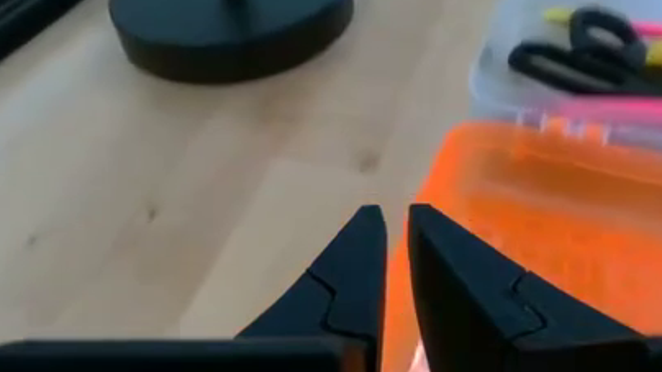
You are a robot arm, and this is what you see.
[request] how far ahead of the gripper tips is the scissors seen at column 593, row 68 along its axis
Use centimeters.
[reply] 16 cm ahead.
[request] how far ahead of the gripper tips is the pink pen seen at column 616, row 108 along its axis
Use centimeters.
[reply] 13 cm ahead.
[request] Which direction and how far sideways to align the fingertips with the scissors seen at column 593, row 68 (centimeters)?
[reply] 11 cm right, approximately.
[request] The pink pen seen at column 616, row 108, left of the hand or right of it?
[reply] The answer is right.
